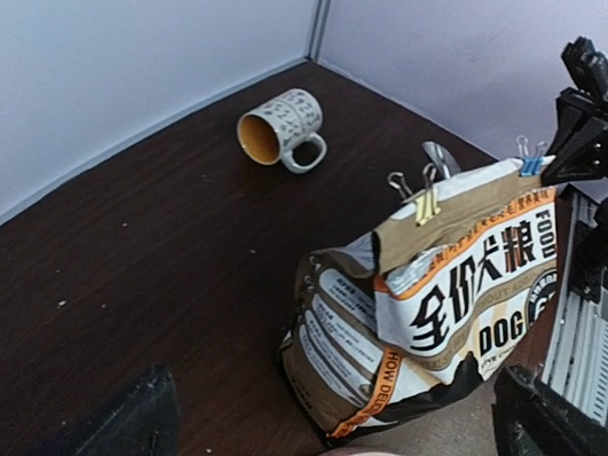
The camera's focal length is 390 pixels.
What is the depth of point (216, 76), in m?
0.712
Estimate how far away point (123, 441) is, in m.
0.064
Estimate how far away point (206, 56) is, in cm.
66.0
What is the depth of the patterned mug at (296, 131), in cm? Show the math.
True size ≈ 13.2 cm
Edges: (251, 156), (322, 117)
Size in pixels = √((322 - 251)² + (156 - 117)²) = 81 px
Depth = focal length · true size / size in pixels = 390 · 13.2 / 81 = 63.6 cm
